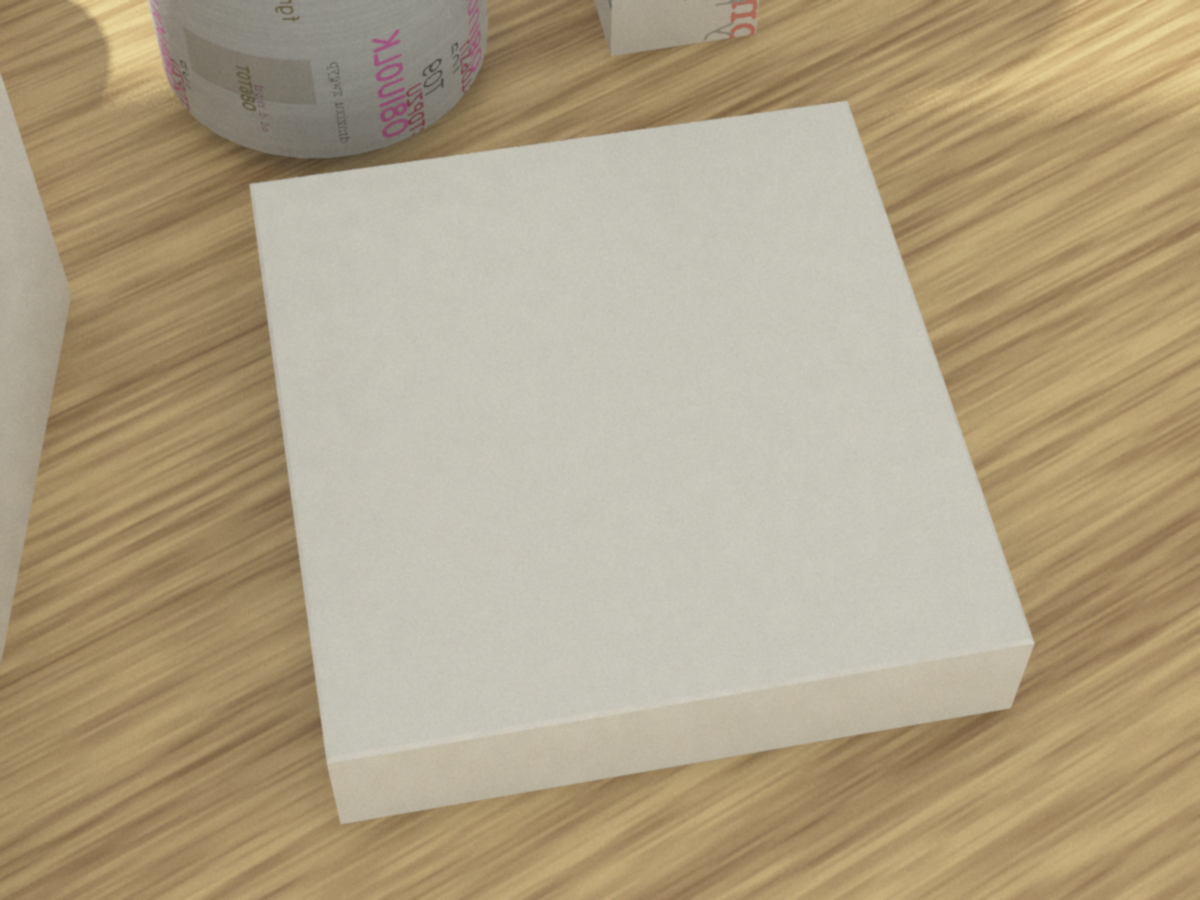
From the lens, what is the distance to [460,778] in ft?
1.31

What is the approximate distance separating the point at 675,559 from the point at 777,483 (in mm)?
26

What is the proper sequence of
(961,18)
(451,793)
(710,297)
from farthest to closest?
(961,18) > (710,297) > (451,793)

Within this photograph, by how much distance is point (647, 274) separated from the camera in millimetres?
444

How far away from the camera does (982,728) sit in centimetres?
41.8

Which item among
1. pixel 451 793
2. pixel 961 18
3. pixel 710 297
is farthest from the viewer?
pixel 961 18

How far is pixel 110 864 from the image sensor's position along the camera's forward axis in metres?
0.40

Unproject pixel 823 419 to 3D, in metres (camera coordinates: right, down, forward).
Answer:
(0.044, -0.006, 0.424)

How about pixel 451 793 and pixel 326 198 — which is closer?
pixel 451 793

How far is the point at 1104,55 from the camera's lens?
51.8 cm

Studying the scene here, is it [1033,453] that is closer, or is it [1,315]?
[1,315]

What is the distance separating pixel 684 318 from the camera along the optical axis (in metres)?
0.44

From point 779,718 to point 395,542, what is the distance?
0.262 feet

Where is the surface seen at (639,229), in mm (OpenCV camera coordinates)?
(8, -46, 450)

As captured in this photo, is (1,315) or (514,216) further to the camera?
(514,216)

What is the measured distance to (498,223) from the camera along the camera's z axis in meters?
0.45

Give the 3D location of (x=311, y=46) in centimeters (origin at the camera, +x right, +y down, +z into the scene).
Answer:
(-6.2, -8.7, 46.0)

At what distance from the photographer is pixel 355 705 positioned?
0.39 m

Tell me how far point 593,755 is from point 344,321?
10.4 centimetres

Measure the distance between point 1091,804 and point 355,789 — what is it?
140 mm

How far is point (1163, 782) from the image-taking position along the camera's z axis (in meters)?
0.41

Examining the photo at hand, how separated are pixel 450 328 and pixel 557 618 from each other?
71mm

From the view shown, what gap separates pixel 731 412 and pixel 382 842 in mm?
107
